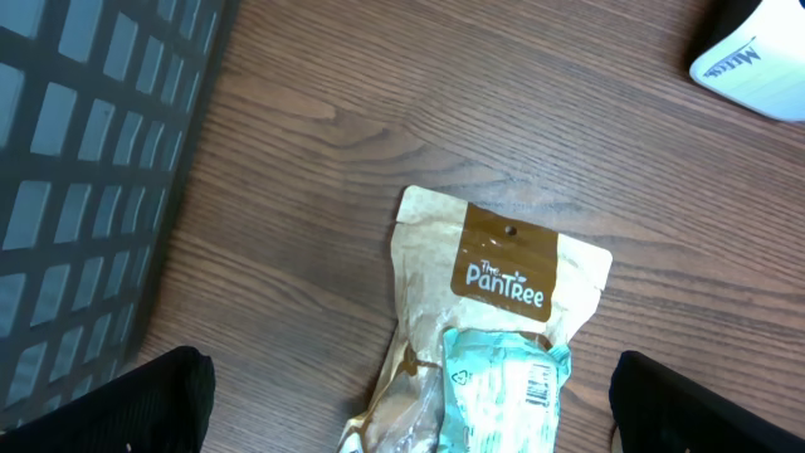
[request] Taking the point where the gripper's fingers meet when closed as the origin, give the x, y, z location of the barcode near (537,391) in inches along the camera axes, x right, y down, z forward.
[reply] (3.1, 2.4, 5.5)
